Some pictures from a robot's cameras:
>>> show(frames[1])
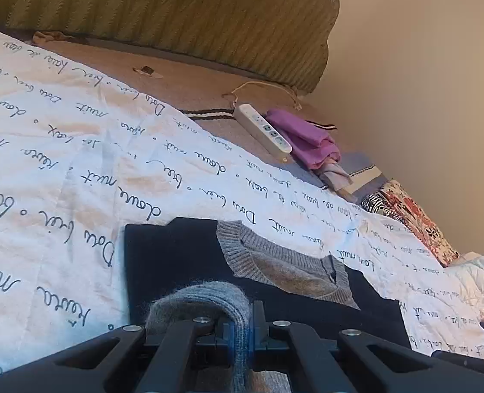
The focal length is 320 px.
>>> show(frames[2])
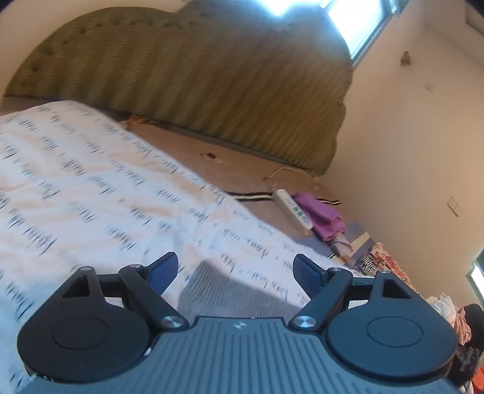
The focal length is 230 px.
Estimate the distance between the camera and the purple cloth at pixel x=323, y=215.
77.8 cm

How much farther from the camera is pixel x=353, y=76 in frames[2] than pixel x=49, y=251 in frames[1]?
90.8 cm

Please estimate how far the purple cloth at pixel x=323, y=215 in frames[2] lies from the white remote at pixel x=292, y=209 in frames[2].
15.4 cm

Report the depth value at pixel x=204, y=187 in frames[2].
40.7 cm

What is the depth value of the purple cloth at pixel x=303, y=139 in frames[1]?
84.5 cm

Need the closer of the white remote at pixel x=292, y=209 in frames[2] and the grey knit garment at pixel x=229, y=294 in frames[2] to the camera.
the grey knit garment

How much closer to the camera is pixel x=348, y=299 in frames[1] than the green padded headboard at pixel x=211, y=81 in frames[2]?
29.0 cm

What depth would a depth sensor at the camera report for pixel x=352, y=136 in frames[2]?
178.9 cm

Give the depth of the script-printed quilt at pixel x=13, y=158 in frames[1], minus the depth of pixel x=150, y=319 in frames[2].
17.6 cm

